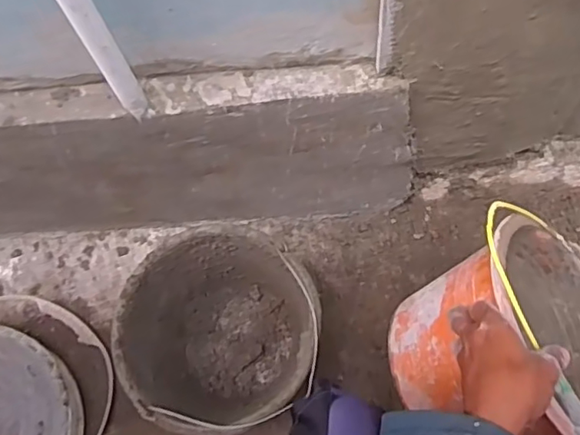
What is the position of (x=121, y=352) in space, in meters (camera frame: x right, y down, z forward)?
(-0.199, 0.161, 0.710)

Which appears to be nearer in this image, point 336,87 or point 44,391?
point 336,87

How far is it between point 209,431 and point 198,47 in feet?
1.391

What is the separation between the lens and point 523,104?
2.203ft

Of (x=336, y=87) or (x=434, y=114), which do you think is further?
(x=434, y=114)

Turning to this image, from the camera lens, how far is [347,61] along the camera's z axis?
2.017 feet

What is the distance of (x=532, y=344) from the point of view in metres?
0.510

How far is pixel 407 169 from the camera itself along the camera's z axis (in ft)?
2.573

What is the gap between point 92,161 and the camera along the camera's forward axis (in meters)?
0.685

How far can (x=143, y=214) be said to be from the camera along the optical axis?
0.827 metres

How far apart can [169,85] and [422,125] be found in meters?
0.314

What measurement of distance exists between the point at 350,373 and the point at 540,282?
0.967 ft

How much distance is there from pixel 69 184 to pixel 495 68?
0.544 m

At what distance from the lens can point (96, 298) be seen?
34.46 inches

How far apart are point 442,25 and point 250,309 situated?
0.494 meters

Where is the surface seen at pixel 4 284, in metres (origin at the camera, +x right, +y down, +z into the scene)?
(-0.415, 0.096, 0.877)

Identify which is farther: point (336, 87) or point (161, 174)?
point (161, 174)

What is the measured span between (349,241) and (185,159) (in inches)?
11.81

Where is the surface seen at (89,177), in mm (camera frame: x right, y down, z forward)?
(-244, -52, 725)

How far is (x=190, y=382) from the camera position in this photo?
0.797 m

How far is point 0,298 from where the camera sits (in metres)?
0.874
